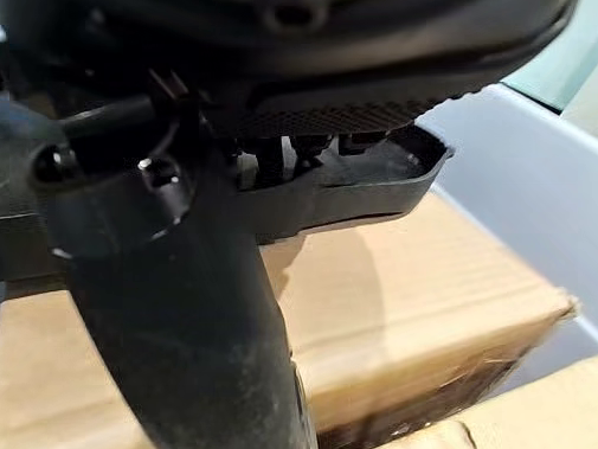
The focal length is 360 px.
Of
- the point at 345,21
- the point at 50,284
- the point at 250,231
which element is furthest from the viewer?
the point at 50,284

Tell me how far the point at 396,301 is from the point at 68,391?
123 millimetres

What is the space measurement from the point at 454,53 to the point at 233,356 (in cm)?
6.0

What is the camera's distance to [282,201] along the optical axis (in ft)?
0.435

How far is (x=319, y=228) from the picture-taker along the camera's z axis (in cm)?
17.8

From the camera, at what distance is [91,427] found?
9.3cm

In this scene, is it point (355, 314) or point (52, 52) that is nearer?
point (52, 52)

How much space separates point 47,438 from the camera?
89mm

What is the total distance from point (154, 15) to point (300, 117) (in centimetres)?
2.9

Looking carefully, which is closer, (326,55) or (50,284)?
(326,55)

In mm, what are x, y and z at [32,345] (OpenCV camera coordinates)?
(-78, 35, 100)

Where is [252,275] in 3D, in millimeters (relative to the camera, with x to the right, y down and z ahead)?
(-8, 9, 65)

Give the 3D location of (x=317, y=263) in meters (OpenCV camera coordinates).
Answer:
(0.009, 0.018, 0.163)

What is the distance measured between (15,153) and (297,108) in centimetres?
16.3

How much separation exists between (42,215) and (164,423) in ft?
0.141

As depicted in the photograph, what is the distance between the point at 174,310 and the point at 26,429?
75 mm

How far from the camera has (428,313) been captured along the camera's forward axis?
155mm

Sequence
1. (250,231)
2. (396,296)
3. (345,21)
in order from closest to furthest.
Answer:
(345,21) < (250,231) < (396,296)

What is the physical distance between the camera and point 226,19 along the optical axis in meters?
0.045

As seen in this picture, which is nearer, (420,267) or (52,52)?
(52,52)

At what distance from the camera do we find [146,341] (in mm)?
56

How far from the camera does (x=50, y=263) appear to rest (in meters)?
0.108

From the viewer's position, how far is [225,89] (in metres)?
0.056
